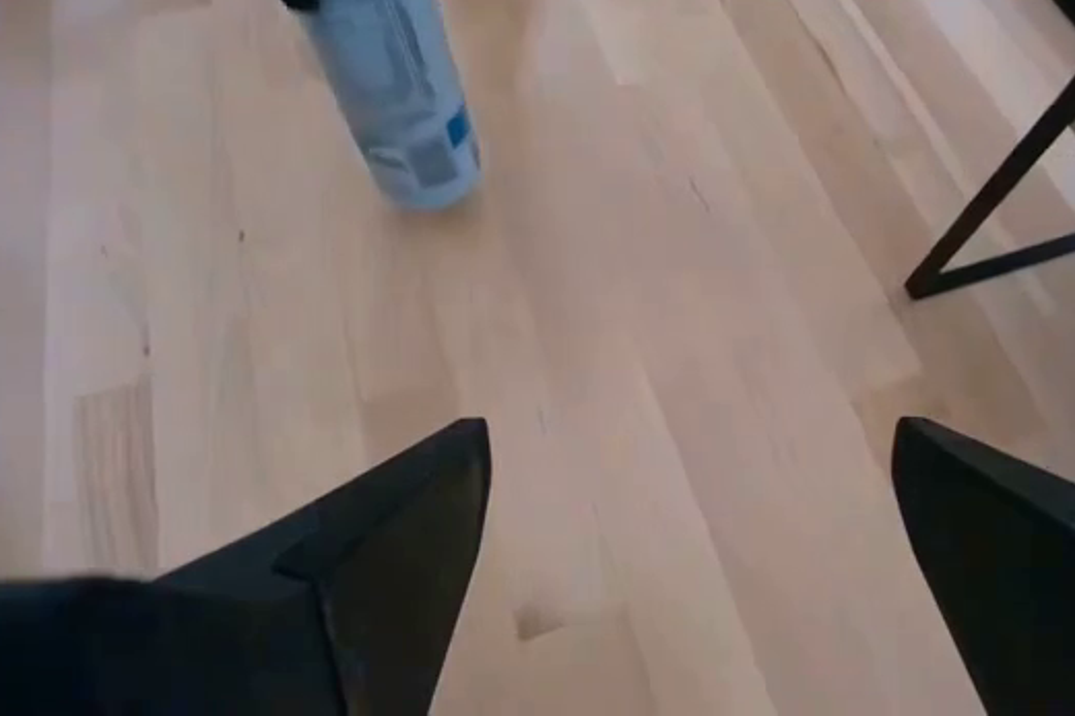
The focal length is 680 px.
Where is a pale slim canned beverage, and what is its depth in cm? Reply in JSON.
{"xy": [370, 13], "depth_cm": 27.1}
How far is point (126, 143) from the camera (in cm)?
39.0
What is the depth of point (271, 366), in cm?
33.4
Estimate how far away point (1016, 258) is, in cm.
38.8
